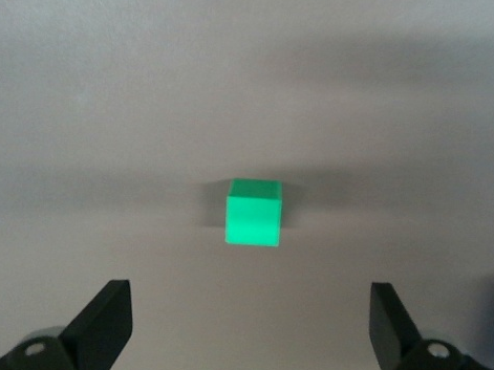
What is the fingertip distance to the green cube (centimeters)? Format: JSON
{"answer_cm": 10}
